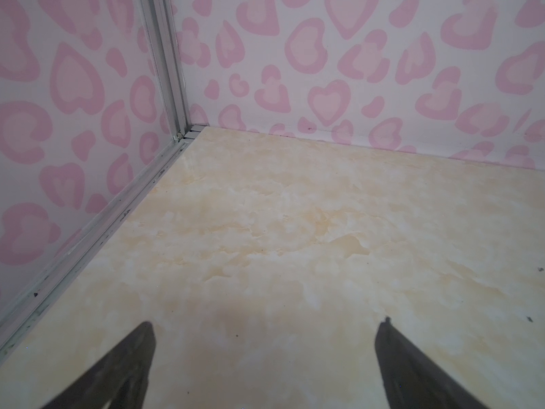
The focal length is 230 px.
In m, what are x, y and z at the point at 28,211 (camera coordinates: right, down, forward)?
(-0.270, 0.008, 0.243)

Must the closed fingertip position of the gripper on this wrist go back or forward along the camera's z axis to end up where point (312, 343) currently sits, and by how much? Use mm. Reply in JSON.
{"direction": "forward", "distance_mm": 95}

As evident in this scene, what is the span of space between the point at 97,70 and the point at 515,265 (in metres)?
0.547

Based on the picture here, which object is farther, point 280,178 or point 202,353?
point 280,178

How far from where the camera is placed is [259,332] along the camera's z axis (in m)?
0.192

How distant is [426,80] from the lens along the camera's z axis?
14.74 inches

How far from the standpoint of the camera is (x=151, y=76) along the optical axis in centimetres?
39.8

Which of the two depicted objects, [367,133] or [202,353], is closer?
[202,353]

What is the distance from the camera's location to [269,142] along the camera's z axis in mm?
416

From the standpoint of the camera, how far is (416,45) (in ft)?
1.145

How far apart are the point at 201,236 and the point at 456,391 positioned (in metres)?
0.236

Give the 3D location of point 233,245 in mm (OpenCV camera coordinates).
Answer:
(-44, 42, 253)

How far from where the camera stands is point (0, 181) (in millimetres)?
216

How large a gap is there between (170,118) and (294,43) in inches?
10.54

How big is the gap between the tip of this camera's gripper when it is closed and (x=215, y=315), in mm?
121

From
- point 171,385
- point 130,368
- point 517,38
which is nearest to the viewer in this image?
point 130,368

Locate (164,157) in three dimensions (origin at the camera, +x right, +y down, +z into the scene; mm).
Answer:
(-189, -75, 391)

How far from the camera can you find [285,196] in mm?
314

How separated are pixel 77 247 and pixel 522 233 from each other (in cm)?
55.6

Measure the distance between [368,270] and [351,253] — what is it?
0.023 m

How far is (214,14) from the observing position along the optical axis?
0.368 metres

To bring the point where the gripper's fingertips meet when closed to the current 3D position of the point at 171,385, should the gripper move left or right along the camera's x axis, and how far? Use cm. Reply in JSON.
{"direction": "left", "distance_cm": 6.9}

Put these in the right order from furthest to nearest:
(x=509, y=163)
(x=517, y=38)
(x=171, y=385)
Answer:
1. (x=509, y=163)
2. (x=517, y=38)
3. (x=171, y=385)

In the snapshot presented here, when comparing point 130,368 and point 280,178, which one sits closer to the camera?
point 130,368

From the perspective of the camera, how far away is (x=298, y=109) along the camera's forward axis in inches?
17.15

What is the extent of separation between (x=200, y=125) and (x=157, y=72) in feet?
0.377

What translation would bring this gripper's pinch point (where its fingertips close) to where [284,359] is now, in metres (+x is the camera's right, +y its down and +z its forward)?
(0.014, 0.062, 0.085)
